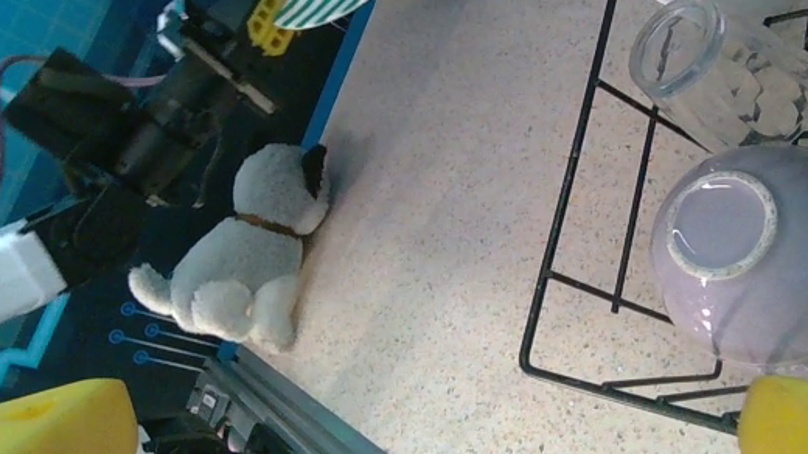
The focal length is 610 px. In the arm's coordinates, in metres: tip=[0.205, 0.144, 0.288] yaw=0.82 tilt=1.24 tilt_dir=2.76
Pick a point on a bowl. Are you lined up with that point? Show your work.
Bowl: pixel (773, 263)
Spot straight below the gripper: below the picture
Offset right in the picture ≈ 0.005 m
Offset up in the picture ≈ 0.095 m
Picture right, in the arm's axes = (cos(yaw), sin(yaw)) = (cos(0.82), sin(0.82)) = (0.682, 0.731)
Picture up, in the arm's axes = (-sin(yaw), cos(yaw)) = (-0.731, 0.682)
Move = offset right · picture right + offset up · picture up = 0.005 · (0.682, 0.731) + 0.095 · (-0.731, 0.682) = (-0.066, 0.068) m
Goal = tip + move = (0.205, 0.144) + (-0.066, 0.068) = (0.139, 0.212) m
Distance to move = √((-0.066)² + 0.068²) = 0.095 m
Lined up (within 0.02 m)? 0.095 ≥ 0.02, so no
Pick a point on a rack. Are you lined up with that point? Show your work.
Rack: pixel (553, 243)
Spot straight below the gripper: below the picture
Offset right in the picture ≈ -0.081 m
Offset up in the picture ≈ 0.128 m
Picture right, in the arm's axes = (cos(yaw), sin(yaw)) = (cos(0.82), sin(0.82)) = (0.682, 0.731)
Picture up, in the arm's axes = (-sin(yaw), cos(yaw)) = (-0.731, 0.682)
Move = offset right · picture right + offset up · picture up = -0.081 · (0.682, 0.731) + 0.128 · (-0.731, 0.682) = (-0.149, 0.028) m
Goal = tip + move = (0.205, 0.144) + (-0.149, 0.028) = (0.056, 0.172) m
Distance to move = √((-0.149)² + 0.028²) = 0.152 m
Lined up (within 0.02 m)? 0.152 ≥ 0.02, so no
